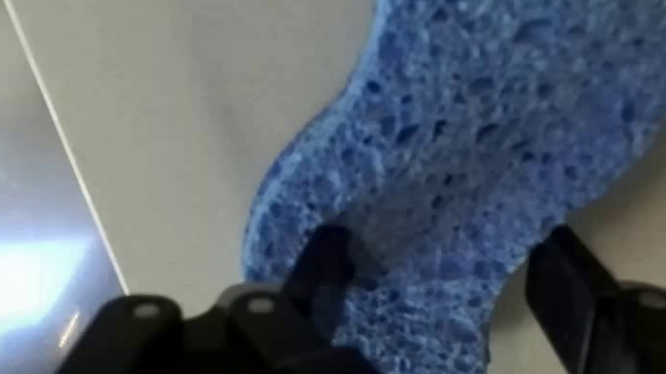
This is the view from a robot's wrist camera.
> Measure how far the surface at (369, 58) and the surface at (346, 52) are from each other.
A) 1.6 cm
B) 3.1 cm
A
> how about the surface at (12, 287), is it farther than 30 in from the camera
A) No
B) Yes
A
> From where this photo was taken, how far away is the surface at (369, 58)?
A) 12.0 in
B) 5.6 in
B
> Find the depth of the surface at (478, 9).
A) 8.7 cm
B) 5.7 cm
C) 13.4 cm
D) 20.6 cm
C
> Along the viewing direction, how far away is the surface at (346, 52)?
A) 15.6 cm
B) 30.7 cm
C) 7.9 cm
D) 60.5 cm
A
